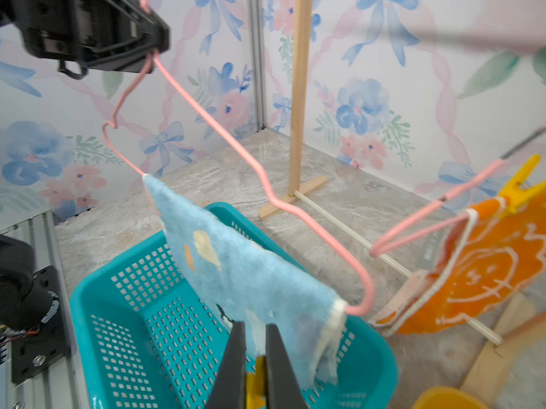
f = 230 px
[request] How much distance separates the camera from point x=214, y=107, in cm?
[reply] About 78.6 centimetres
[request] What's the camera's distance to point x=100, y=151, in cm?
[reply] About 60.9 centimetres
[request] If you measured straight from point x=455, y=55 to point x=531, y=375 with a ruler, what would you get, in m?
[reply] About 0.498 metres
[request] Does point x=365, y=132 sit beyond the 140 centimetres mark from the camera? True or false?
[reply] False
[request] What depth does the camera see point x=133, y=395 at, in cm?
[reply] About 26.4 centimetres
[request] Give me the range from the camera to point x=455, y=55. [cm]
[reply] About 44.8 centimetres
